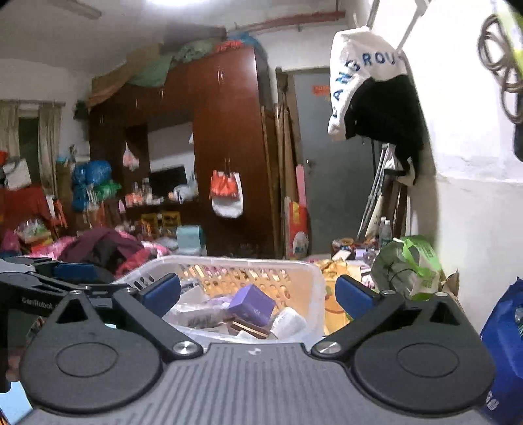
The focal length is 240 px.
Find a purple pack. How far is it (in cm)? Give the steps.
Location: (249, 304)
Edge pixels: (234, 295), (271, 314)
Span in the image = sqrt((271 - 234)^2 + (314 - 295)^2) = 42 px
Real span: about 5.6 cm
Distance from the camera = focal length * real span / span in the image = 240 * 5.6 / 42 = 32.0 cm
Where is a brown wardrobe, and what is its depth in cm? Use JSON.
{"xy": [220, 92], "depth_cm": 228.1}
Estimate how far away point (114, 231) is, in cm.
127.9
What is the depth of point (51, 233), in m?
2.266
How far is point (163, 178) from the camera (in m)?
2.962
